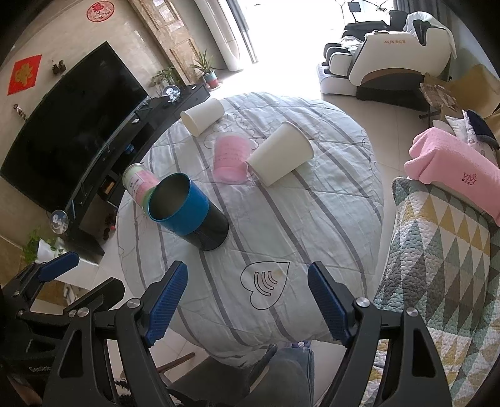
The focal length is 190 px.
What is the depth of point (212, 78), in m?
1.910
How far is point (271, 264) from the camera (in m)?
0.242
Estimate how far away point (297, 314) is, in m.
0.206
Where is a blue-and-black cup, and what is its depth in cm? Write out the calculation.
Position in the image: (197, 218)
Opposite edges: (177, 234), (203, 192)
Span in pixels = √((203 - 177)² + (234 - 192)²) = 49 px
Real span ≈ 5.8 cm
Distance from the camera = focal length · real span / span in pixels = 190 · 5.8 / 49 = 22.5 cm
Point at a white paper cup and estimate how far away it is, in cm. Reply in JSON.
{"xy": [287, 149], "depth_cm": 25.8}
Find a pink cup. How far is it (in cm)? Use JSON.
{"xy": [233, 147], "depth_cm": 29.0}
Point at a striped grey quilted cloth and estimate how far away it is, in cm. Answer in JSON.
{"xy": [247, 297], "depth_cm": 23.2}
